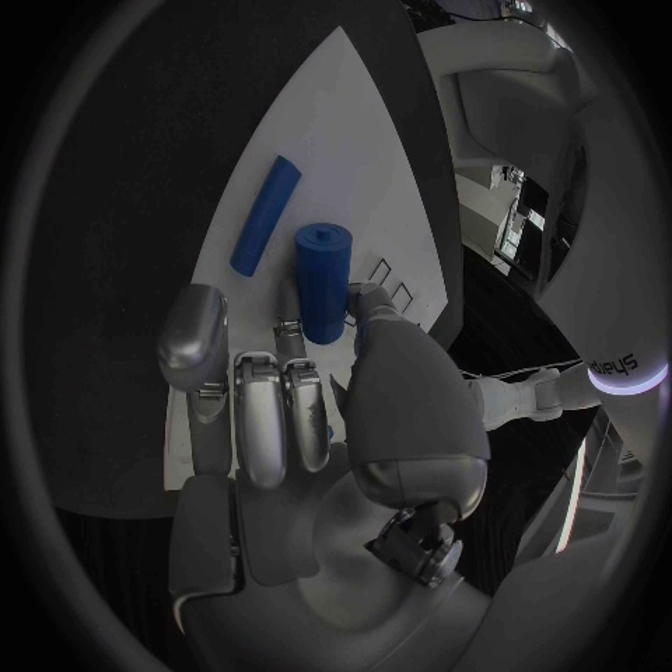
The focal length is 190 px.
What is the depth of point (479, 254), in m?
1.14
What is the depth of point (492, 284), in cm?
106.7
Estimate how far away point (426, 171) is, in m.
0.14
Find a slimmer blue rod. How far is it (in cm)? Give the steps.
Pixel: (265, 213)
Edge pixels: (236, 272), (290, 162)
Apparent size = √((290 - 236)² + (272 - 162)²) = 123 px
True size ≈ 5.0 cm
Distance = focal length × true size / apparent size = 190 × 5.0 / 123 = 7.7 cm
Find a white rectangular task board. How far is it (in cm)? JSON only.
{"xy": [336, 126], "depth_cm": 8.2}
